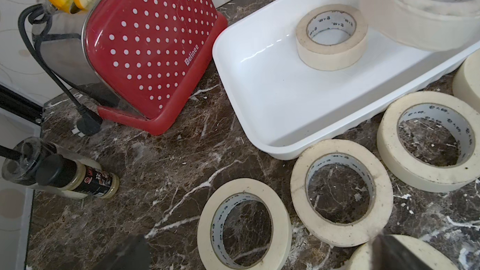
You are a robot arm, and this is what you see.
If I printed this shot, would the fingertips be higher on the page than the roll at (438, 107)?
no
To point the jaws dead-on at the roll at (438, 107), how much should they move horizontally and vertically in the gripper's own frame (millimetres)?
229 mm to the right, then 42 mm down
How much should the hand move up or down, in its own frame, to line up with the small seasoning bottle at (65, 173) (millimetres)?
124 mm down
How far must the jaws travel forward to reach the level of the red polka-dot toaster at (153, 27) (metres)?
0.302 m
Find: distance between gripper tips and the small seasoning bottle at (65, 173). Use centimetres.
34.6 cm
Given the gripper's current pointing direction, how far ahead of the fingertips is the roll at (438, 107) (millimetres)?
210 mm
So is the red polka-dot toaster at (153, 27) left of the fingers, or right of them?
left
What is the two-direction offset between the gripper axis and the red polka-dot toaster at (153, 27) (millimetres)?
156 mm to the left, then 37 mm up
